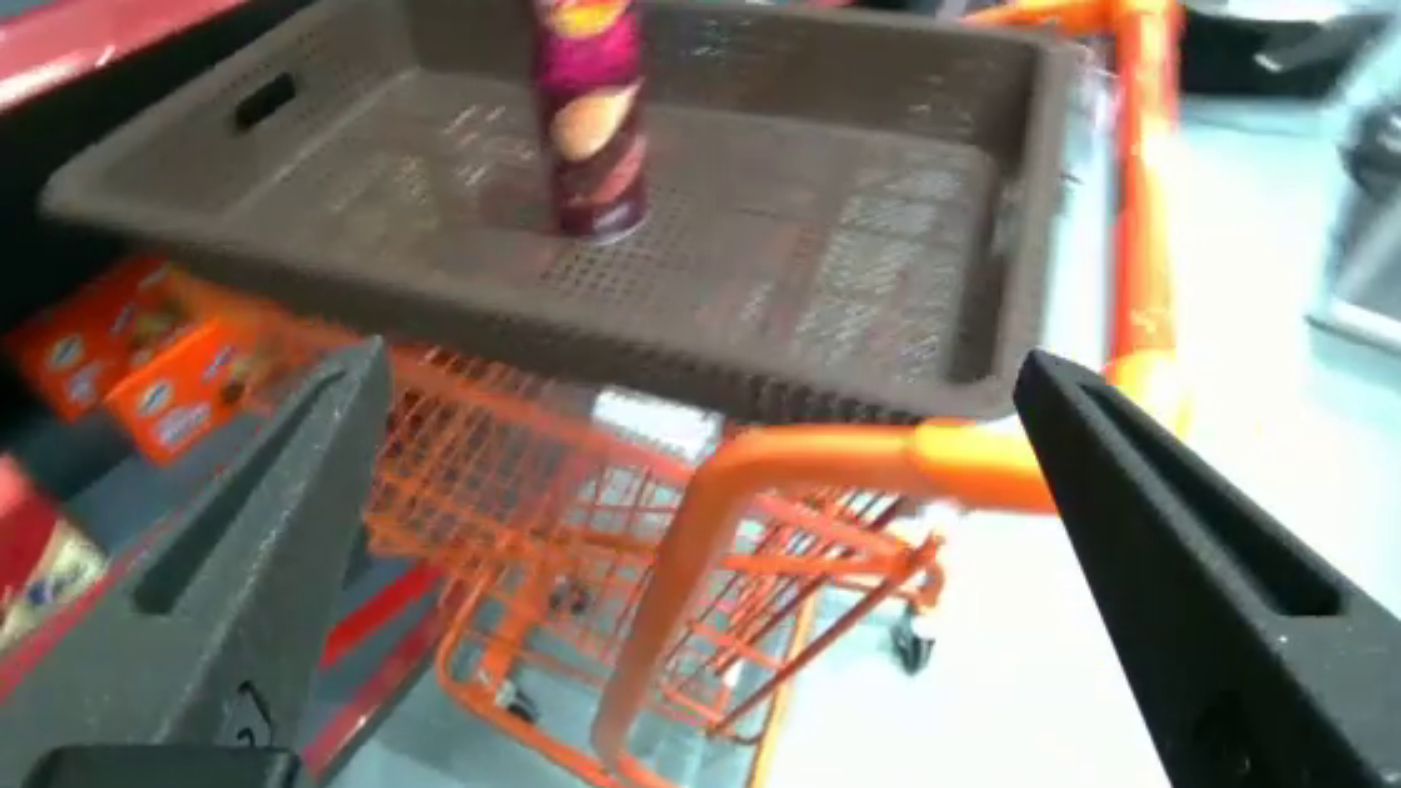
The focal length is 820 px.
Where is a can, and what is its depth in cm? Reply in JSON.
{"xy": [596, 196], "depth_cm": 49.3}
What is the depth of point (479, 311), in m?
0.378
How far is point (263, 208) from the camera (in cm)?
54.5
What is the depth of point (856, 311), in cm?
44.1
